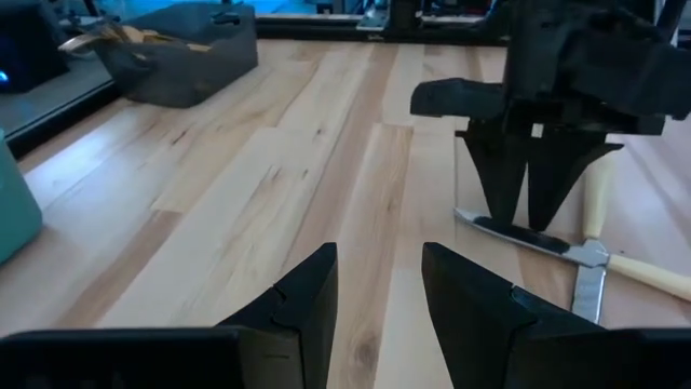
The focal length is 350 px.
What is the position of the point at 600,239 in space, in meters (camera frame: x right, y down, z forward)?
(0.187, 0.031, 0.258)

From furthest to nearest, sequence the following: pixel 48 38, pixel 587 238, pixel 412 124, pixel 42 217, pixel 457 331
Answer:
pixel 48 38 > pixel 412 124 > pixel 42 217 > pixel 587 238 > pixel 457 331

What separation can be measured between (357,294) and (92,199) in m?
0.256

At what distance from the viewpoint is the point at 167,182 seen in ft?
1.071

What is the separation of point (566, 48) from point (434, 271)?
0.193m

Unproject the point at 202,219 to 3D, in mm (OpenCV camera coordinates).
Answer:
(-120, 18, 286)

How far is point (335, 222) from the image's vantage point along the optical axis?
280mm

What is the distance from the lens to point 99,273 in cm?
24.6

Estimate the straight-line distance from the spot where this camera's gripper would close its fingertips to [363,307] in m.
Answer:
0.122

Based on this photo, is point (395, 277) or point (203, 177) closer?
point (395, 277)

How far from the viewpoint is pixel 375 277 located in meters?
0.239

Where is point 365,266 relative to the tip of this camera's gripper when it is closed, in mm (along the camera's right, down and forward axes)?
(1, 29, 136)

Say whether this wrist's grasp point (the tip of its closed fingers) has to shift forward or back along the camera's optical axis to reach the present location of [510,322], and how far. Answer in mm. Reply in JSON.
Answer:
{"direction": "back", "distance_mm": 49}

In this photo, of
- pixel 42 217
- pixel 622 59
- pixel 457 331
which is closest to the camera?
pixel 457 331

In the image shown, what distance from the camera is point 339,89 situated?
475 mm

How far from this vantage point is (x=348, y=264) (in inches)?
9.76

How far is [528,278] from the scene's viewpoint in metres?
0.234

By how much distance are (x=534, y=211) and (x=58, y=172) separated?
1.430 feet

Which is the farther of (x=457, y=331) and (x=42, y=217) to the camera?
(x=42, y=217)

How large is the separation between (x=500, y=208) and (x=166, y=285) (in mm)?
240

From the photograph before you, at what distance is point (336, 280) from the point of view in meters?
0.093

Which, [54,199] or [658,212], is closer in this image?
[658,212]

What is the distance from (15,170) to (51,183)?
0.284ft

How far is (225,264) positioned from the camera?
25.1 cm

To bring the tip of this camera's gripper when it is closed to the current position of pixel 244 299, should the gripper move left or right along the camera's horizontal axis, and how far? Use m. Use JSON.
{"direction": "left", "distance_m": 0.078}

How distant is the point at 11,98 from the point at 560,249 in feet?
11.251

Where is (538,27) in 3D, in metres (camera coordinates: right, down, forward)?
(0.116, -0.104, 0.213)
